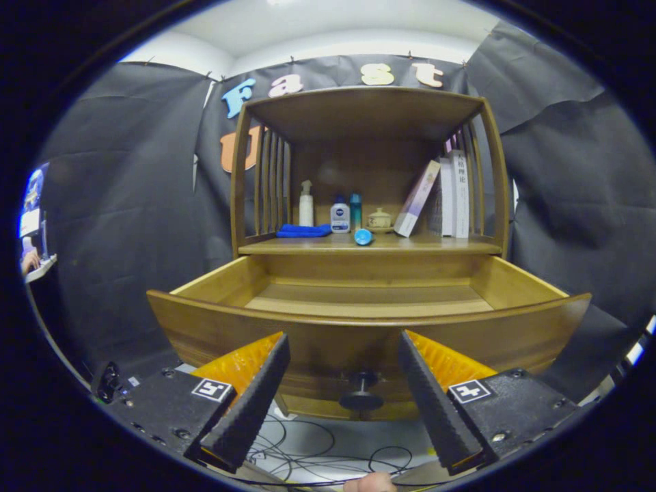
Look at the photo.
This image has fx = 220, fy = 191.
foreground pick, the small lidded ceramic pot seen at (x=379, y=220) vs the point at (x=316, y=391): the point at (x=316, y=391)
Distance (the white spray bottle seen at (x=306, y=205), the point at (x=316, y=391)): 602 millimetres
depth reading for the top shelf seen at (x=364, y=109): 436 millimetres
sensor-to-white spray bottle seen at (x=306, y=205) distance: 685 millimetres
